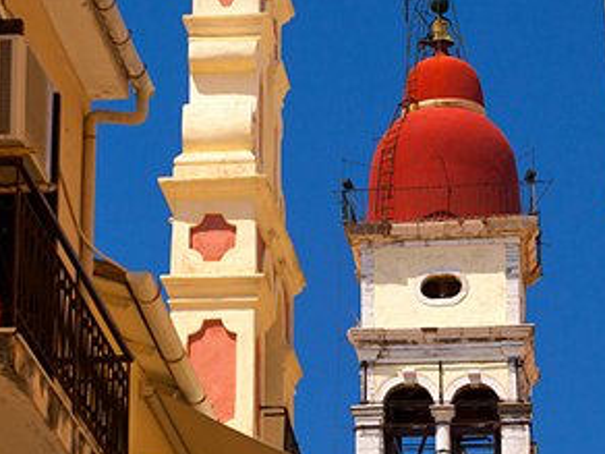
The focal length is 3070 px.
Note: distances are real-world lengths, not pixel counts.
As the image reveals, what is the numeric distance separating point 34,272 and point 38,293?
145 millimetres

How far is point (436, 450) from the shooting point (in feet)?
211

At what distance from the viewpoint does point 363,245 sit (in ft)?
222

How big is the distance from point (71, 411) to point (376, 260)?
51756 mm

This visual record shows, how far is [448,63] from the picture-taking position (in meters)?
74.4

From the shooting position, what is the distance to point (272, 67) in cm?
2844

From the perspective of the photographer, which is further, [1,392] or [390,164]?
[390,164]

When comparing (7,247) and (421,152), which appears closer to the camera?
(7,247)

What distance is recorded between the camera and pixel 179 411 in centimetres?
1987

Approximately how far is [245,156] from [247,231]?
0.71 meters

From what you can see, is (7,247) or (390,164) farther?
(390,164)

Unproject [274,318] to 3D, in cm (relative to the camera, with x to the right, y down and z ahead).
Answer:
(-25, 82, 2750)

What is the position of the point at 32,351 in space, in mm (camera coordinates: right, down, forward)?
(-1305, 600, 14843)

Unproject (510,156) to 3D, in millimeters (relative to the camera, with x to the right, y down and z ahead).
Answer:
(4876, -1650, 71920)

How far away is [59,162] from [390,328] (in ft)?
152

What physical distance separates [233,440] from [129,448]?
2.39 feet

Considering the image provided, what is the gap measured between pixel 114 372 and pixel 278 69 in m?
12.1

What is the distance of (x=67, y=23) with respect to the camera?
60.2 ft

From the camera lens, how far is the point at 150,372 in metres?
19.6

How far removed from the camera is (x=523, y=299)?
6579cm

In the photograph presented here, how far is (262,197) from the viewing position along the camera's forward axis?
26444mm
